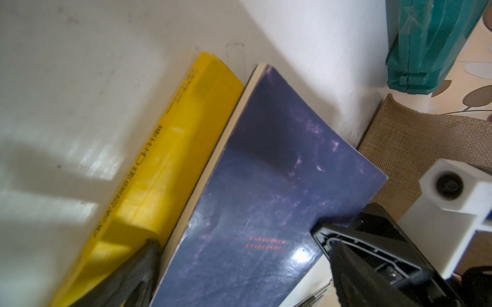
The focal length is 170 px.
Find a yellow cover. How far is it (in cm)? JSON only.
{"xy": [144, 210], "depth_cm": 8.5}
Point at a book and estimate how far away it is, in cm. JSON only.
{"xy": [284, 176], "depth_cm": 11.3}
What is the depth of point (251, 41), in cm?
9.7
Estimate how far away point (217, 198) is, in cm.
9.6
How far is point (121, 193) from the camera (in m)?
0.082
